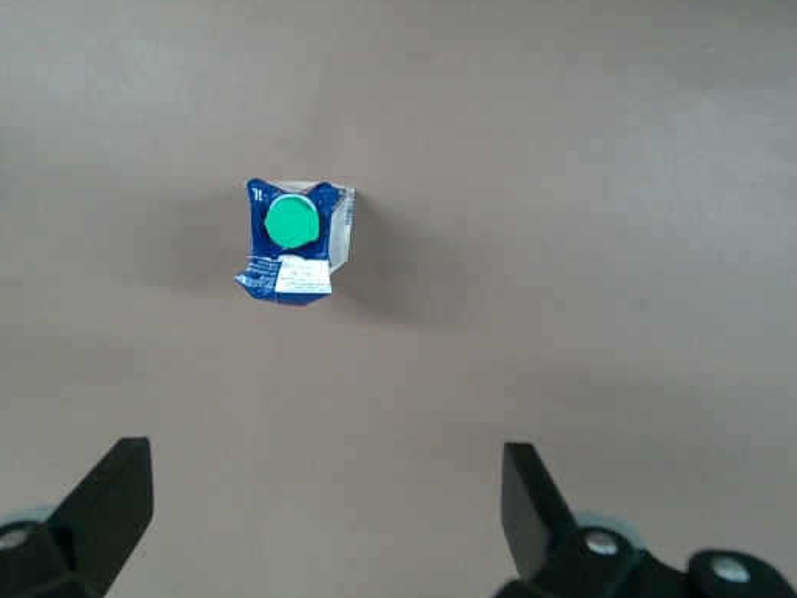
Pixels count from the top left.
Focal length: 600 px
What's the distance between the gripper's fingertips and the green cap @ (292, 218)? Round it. Around 0.23 meters, I'd say.
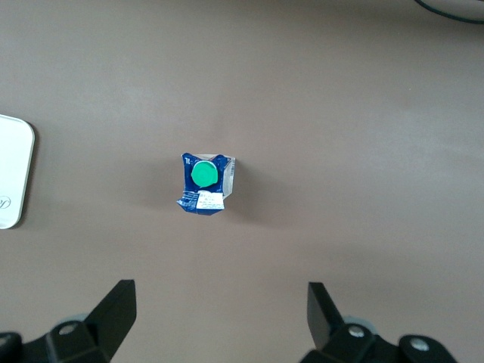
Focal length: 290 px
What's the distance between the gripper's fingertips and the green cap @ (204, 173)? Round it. Around 0.23 meters, I'd say.
